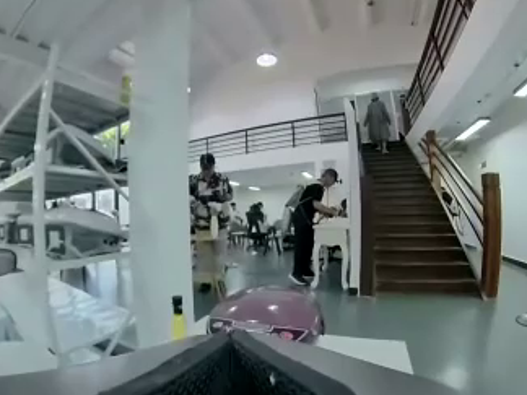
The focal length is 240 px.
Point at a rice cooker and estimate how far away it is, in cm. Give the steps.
Location: (265, 312)
Endpoints: (217, 304), (322, 316)
Size in the image = sqrt((322 - 217)**2 + (316 - 304)**2) = 106 px
Physical size ~ 25.1 cm
Depth = focal length * physical size / size in the image = 240 * 25.1 / 106 = 56.8 cm
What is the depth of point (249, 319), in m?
0.504
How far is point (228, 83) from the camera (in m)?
7.402
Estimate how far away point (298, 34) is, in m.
6.106
